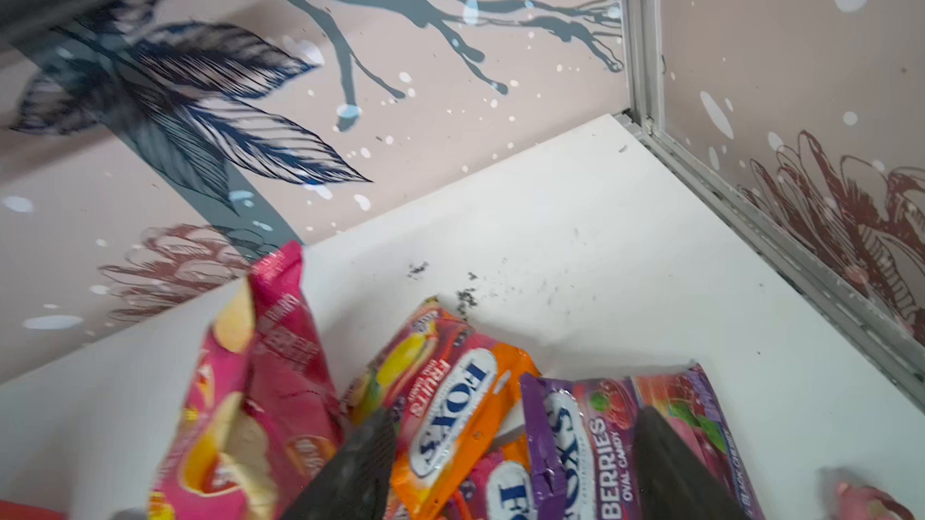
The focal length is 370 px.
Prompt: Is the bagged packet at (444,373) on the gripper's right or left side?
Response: Left.

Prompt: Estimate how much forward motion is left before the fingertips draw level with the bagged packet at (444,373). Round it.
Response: 16 centimeters.

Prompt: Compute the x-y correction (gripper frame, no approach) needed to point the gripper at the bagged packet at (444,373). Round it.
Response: Left 6 centimeters; down 16 centimeters.

